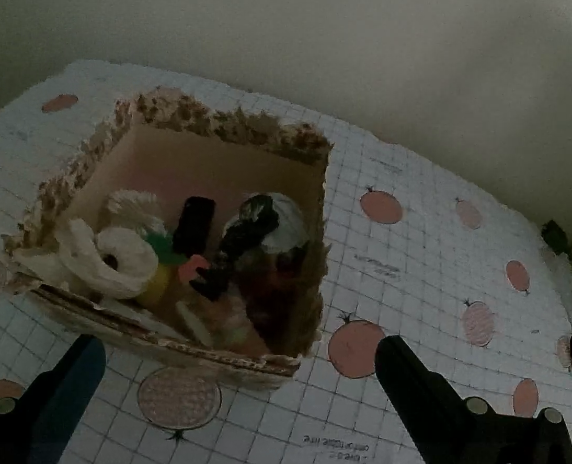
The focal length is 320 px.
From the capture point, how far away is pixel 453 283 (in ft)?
1.28

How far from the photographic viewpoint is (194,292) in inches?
9.78

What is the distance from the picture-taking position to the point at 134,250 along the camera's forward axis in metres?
0.23

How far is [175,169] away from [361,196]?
0.25m

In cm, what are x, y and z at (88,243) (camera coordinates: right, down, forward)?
(-13.8, 0.7, 19.5)

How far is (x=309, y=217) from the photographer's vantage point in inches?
11.88

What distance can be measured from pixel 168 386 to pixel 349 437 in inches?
6.72

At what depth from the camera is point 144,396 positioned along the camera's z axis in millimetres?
223

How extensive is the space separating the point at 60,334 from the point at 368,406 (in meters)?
0.30

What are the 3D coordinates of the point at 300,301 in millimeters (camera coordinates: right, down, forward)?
(11, 52, 237)

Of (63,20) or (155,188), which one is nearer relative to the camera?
(155,188)

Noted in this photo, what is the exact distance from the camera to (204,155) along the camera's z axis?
340 millimetres

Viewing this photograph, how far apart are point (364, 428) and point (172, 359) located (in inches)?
7.42

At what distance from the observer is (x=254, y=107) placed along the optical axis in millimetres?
521

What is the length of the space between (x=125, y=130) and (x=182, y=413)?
0.954 ft

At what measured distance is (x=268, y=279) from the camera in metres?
0.25

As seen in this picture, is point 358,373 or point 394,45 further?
point 394,45

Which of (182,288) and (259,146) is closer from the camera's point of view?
(182,288)

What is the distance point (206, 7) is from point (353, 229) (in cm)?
48.7

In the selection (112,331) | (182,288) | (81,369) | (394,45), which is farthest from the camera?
(394,45)

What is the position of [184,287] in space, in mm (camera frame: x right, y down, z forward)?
(-84, 46, 254)

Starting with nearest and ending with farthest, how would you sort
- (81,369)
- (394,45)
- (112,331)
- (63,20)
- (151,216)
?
(81,369) < (112,331) < (151,216) < (394,45) < (63,20)

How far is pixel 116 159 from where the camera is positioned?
305 mm
